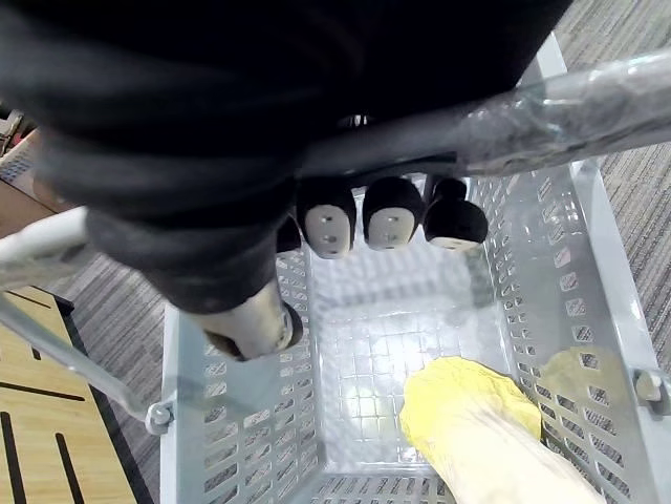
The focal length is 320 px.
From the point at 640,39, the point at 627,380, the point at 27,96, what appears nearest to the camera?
the point at 27,96

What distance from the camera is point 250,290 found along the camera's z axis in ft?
0.243

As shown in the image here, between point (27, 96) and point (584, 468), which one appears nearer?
point (27, 96)

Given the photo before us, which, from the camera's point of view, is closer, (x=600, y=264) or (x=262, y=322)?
(x=262, y=322)

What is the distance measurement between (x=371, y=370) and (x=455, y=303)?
0.379ft

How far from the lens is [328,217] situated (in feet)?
0.305

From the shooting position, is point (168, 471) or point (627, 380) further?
point (168, 471)

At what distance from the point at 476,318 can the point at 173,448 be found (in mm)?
288

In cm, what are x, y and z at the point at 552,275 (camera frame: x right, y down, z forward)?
(13.9, 0.8, 19.6)

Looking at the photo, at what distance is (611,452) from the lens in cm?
15.8

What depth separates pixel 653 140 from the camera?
0.066 meters

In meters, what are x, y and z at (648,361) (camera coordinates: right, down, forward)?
(0.137, 0.042, 0.133)

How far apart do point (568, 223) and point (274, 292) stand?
0.165 m

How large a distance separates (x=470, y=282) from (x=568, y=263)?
168 millimetres

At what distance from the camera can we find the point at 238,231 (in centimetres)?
6.2

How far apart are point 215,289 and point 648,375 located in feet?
0.562

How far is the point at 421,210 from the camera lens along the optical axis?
97mm

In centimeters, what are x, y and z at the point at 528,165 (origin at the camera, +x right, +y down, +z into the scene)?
(4.7, -2.3, 7.4)

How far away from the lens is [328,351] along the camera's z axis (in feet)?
1.205

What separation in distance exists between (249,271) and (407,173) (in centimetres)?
5.0

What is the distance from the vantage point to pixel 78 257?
0.097 m

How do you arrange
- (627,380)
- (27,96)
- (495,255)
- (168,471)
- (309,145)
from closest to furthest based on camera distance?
1. (27,96)
2. (309,145)
3. (627,380)
4. (168,471)
5. (495,255)

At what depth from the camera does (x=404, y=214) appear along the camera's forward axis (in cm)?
9.3
